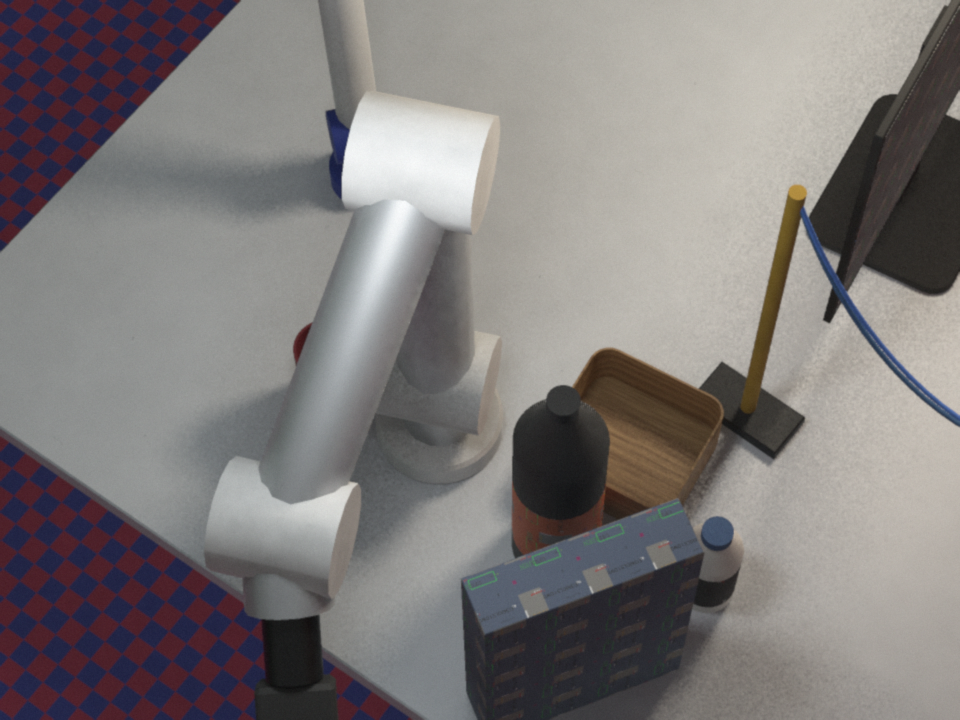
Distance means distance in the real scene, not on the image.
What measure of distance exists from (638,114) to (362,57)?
1.207ft

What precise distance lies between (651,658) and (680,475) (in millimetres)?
231

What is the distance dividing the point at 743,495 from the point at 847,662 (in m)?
0.20

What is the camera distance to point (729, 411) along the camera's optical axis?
82.50 inches

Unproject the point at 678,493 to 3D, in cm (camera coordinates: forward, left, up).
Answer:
(200.0, -19.4, -13.1)

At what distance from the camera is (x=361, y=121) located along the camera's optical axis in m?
1.63

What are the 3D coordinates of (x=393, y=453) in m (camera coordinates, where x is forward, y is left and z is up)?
(2.057, 0.087, -0.094)

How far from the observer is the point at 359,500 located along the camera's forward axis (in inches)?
68.82

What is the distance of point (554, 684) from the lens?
73.69 inches

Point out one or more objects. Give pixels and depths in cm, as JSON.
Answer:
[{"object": "monitor", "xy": [894, 155], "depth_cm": 187.7}, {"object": "bottle", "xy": [717, 564], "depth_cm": 191.7}]

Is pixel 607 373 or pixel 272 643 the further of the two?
pixel 607 373

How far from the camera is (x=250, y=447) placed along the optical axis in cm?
209.8

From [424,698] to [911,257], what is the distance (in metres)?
0.71

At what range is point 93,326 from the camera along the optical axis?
7.114 ft

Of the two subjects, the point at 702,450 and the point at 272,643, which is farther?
the point at 702,450

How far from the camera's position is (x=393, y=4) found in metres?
2.37

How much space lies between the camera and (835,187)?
7.317ft

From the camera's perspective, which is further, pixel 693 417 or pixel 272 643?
pixel 693 417
